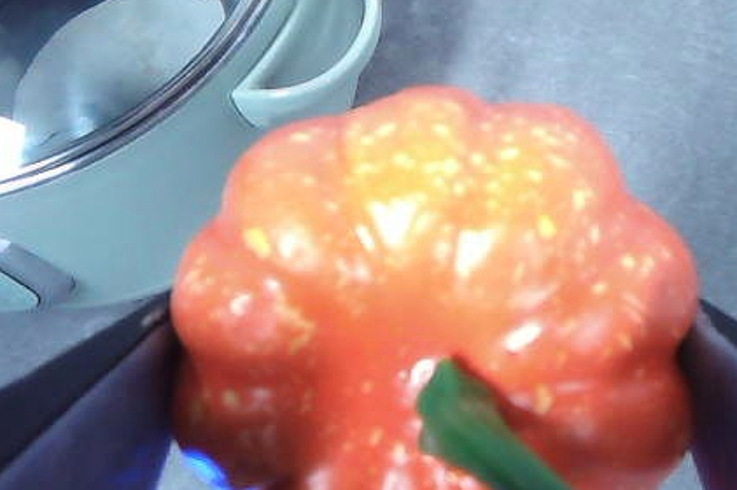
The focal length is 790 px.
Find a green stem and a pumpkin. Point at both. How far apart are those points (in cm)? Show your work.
Green stem: at (513, 455), depth: about 8.4 cm
Pumpkin: at (433, 333), depth: about 9.7 cm
Offset across the image: about 1.3 cm
Depth offset = 9.7 - 8.4 = 1.3 cm
Straight-line distance = sqrt(offset across the image^2 + depth offset^2) = sqrt(1.3^2 + 1.3^2) = 1.8 cm
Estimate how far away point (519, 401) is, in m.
0.095
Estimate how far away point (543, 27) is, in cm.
42.5
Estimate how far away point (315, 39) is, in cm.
31.0
